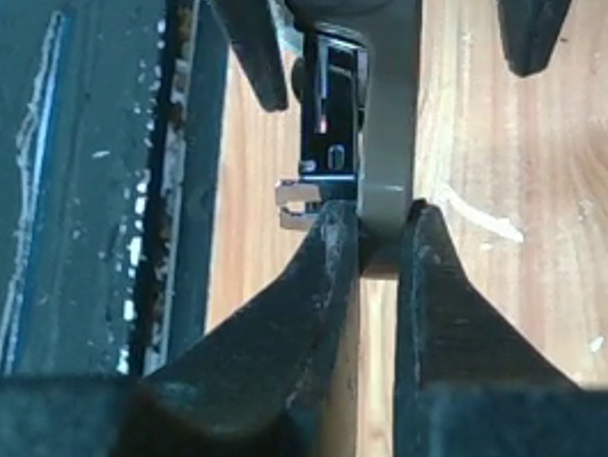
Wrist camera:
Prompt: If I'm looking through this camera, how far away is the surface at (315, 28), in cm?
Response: 15.8 centimeters

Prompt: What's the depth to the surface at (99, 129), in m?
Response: 0.397 meters

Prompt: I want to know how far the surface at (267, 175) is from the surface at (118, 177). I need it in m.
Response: 0.080 meters

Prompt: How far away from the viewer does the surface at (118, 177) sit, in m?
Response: 0.385 meters

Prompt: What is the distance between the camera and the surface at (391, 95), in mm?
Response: 146 millimeters

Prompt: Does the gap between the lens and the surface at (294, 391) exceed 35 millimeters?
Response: yes

